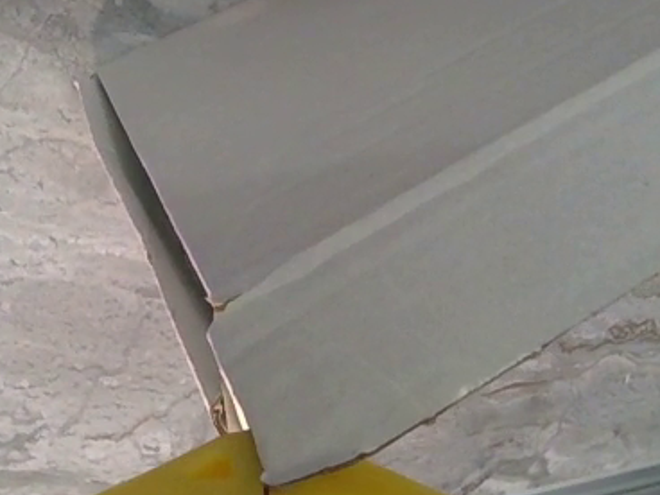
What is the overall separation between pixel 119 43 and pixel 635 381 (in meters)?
0.288

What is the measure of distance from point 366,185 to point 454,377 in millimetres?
31

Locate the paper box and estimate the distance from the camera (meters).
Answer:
(477,192), 0.101 meters

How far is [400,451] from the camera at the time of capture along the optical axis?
0.313 metres

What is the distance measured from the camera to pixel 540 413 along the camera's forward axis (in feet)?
1.109

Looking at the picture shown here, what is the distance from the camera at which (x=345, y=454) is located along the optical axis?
8.4 cm

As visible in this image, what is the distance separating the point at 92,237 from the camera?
0.707ft

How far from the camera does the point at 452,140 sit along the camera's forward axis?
0.108 m

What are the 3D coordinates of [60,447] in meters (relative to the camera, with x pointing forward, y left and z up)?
(0.244, 0.096, -0.071)

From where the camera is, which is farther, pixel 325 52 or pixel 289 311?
pixel 325 52

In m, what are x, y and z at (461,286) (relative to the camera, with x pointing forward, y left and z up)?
(0.096, -0.017, -0.005)

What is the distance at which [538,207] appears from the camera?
4.00 inches

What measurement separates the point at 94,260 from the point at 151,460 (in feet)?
0.286

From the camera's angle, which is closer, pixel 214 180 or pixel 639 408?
pixel 214 180

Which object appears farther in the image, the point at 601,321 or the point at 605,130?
the point at 601,321

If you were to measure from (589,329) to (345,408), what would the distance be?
26.4 cm

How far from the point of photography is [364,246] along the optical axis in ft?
0.318

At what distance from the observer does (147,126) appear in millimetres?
145
